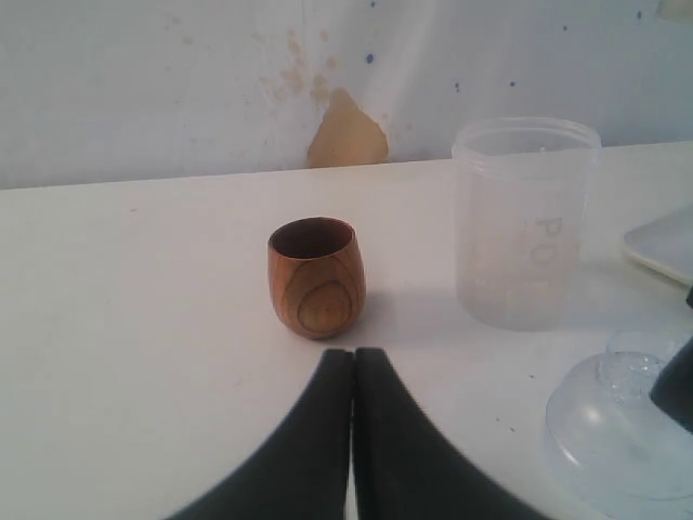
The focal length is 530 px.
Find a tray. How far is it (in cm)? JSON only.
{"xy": [662, 241], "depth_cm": 48.4}
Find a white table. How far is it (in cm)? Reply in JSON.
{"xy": [131, 325], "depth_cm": 44.0}
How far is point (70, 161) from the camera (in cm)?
72.7
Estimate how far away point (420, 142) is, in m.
0.73
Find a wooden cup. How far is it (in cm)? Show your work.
Pixel: (315, 276)
Edge pixels: (308, 217), (324, 339)
Size in pixels = sqrt((324 - 308)^2 + (339 - 217)^2) = 123 px
Physical size: about 9.4 cm
Depth = focal length * physical size / size in pixels = 530 * 9.4 / 123 = 40.5 cm
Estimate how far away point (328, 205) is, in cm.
61.8
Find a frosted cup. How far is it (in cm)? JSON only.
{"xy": [523, 222], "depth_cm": 36.0}
